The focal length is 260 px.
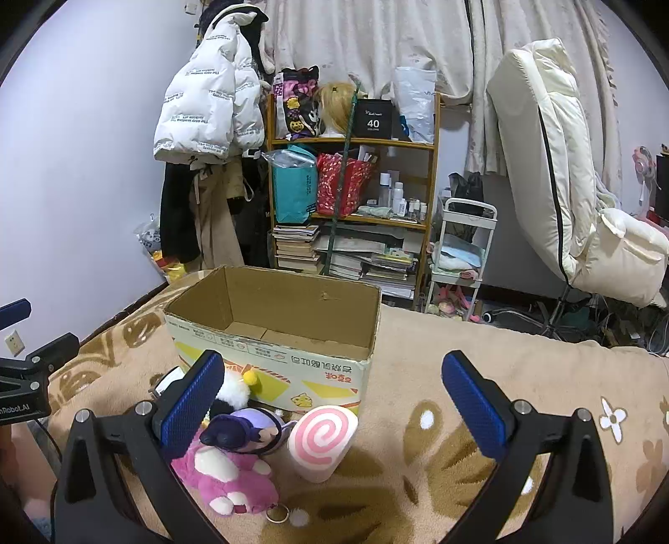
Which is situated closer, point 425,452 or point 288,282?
point 425,452

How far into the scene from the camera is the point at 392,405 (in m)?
0.299

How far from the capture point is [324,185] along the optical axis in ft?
3.330

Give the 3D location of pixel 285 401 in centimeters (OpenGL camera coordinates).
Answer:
(-5.5, -14.3, -27.0)

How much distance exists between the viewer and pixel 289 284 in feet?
1.210

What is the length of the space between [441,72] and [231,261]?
1.311m

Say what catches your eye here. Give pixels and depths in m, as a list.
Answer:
- box [271, 355]: 0.236 m

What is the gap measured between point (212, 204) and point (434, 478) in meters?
1.198

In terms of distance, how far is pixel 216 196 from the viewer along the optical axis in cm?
103.2

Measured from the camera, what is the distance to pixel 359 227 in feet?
3.641

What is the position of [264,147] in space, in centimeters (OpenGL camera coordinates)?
(-29.8, 56.4, -98.5)

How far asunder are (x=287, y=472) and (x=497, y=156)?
1.218m

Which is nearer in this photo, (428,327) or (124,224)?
(428,327)

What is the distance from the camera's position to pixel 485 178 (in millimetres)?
1007

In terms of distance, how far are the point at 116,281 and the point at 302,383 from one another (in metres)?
1.237

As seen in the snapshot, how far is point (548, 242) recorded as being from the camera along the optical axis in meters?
0.562

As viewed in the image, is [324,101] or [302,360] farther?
[324,101]

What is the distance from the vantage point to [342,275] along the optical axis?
3.855 ft
